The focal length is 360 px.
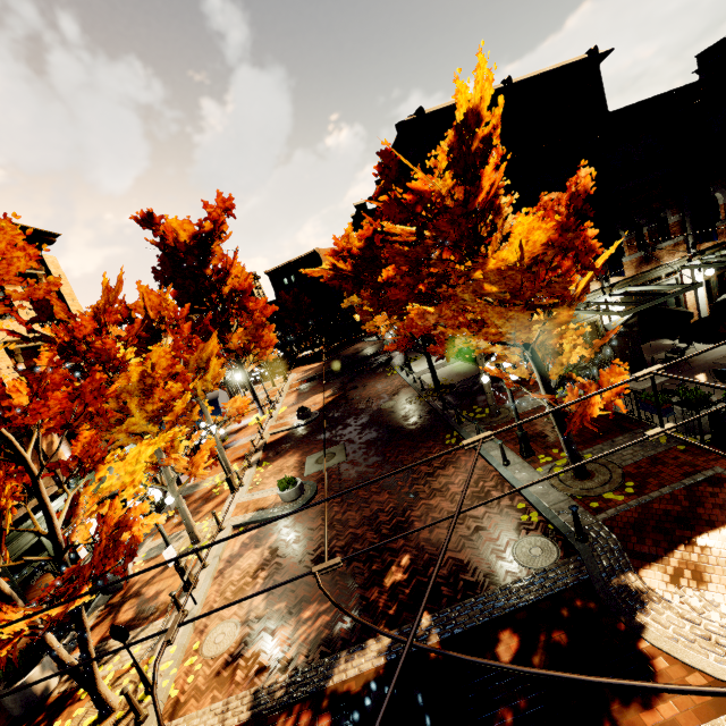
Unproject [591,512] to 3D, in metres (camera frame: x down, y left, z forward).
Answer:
(3.64, -5.57, 8.85)

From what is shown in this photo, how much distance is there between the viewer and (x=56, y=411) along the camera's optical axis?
681 centimetres

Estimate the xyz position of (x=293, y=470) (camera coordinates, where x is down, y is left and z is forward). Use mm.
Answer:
(5200, 3384, 17609)

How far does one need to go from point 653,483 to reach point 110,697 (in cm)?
1375

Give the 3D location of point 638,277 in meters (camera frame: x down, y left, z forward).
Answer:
(-3.56, -11.44, 15.09)

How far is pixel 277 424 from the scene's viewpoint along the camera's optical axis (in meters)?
25.5

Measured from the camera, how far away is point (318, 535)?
11961mm

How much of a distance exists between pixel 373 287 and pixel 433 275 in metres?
9.86

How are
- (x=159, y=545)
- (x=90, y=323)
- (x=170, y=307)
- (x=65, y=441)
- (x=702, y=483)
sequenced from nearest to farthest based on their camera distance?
(x=702, y=483) < (x=90, y=323) < (x=65, y=441) < (x=159, y=545) < (x=170, y=307)

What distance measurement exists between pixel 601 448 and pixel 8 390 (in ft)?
50.6

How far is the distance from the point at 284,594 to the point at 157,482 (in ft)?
38.3

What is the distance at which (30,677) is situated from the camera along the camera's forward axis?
29.5 ft

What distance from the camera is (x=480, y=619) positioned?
740cm

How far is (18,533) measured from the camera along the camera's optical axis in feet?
35.1

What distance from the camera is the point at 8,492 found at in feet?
25.2

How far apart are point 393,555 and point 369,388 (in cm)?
1695

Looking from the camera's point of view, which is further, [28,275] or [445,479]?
[28,275]

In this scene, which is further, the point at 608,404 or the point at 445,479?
the point at 445,479

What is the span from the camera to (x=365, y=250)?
17.6 metres

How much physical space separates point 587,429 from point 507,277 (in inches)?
307

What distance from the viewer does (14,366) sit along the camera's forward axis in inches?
495

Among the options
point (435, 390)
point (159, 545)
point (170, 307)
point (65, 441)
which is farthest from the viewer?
point (435, 390)

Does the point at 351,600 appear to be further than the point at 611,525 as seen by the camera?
Yes
